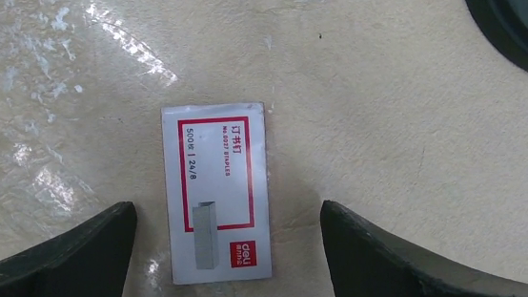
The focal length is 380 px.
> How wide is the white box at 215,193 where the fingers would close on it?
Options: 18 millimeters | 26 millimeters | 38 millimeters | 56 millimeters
38 millimeters
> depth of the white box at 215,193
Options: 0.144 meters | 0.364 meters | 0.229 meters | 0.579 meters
0.144 meters
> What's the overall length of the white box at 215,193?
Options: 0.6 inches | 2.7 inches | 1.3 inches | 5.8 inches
2.7 inches
